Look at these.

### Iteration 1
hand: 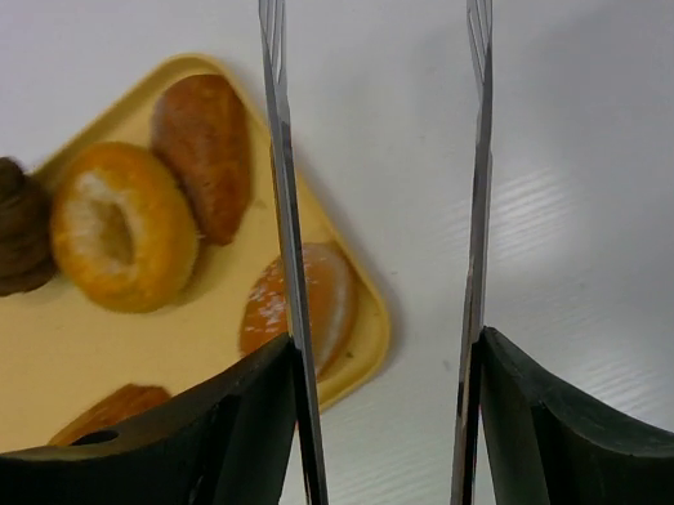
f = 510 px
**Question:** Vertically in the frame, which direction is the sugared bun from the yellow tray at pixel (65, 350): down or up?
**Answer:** Up

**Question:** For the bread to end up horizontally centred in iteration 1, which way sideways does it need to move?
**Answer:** Right


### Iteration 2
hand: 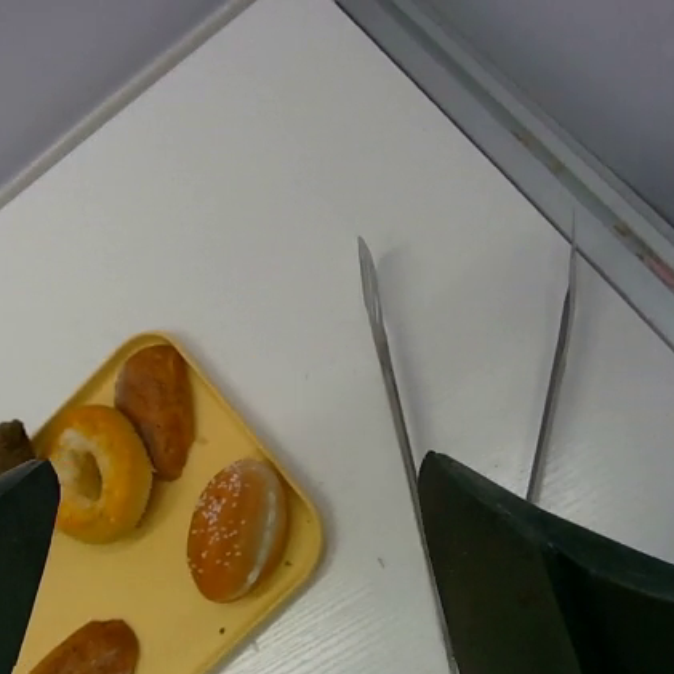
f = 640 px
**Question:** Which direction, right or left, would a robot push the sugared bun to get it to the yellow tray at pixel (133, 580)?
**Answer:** Left

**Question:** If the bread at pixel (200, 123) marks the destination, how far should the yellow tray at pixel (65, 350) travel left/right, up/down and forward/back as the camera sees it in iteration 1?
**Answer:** Right 0.101 m, then up 0.133 m, then back 0.036 m

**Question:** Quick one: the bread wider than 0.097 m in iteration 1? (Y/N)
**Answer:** N

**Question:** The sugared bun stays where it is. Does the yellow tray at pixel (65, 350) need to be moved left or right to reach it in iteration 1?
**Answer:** Right

